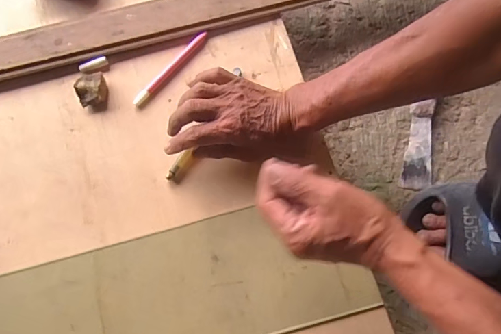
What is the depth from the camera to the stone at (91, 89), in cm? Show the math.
Opposite edges: (94, 73), (94, 111)
Physical size across the view ≈ 4.8 cm
Size in the image = 111 − 73 = 38 px
Focal length ≈ 400 px
Depth = focal length × physical size / size in the image = 400 × 4.8 / 38 = 50.5 cm
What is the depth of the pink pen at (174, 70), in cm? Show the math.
Opposite edges: (134, 106), (207, 34)
Physical size across the view ≈ 13.0 cm
Size in the image = √((207 − 134)² + (106 − 34)²) = 103 px
Depth = focal length × physical size / size in the image = 400 × 13.0 / 103 = 50.5 cm
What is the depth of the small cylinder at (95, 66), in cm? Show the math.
Opposite edges: (78, 70), (108, 62)
Physical size across the view ≈ 4.0 cm
Size in the image = √((108 − 78)² + (70 − 62)²) = 31 px
Depth = focal length × physical size / size in the image = 400 × 4.0 / 31 = 51.6 cm
